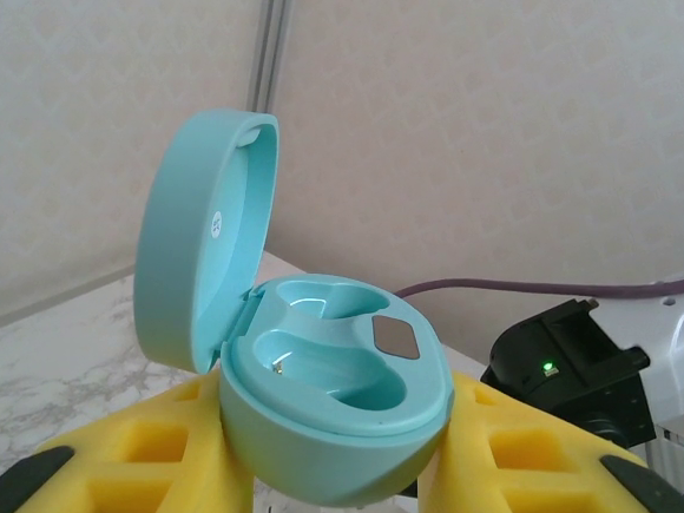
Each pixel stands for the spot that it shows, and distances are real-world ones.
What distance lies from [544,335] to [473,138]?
47.5 cm

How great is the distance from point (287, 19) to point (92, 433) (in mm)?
811

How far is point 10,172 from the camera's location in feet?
1.647

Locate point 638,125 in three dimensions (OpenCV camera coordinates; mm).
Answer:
(377, -166, 589)

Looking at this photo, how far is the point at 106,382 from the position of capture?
50.3 cm

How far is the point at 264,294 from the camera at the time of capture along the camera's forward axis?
9.3cm

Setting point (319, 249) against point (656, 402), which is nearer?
point (656, 402)

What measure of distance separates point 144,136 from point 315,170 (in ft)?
0.982

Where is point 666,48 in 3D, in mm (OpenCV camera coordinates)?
(388, -248, 555)

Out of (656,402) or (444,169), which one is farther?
(444,169)

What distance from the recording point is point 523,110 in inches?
25.43

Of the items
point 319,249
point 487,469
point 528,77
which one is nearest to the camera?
point 487,469

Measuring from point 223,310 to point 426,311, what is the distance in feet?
2.461

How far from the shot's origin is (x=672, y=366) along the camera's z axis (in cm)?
23.4

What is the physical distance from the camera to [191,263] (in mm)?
64

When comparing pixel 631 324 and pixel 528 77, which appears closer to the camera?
pixel 631 324

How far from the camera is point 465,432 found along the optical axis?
0.215 ft

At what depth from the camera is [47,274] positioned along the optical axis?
60.5cm

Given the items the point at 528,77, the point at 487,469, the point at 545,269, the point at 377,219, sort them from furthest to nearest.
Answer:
the point at 377,219 → the point at 545,269 → the point at 528,77 → the point at 487,469

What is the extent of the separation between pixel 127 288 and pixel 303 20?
507 millimetres

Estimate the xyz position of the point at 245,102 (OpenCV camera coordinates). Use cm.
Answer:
(-17.0, -27.3, 81.0)

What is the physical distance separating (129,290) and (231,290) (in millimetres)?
624

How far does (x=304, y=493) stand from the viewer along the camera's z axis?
0.065 m
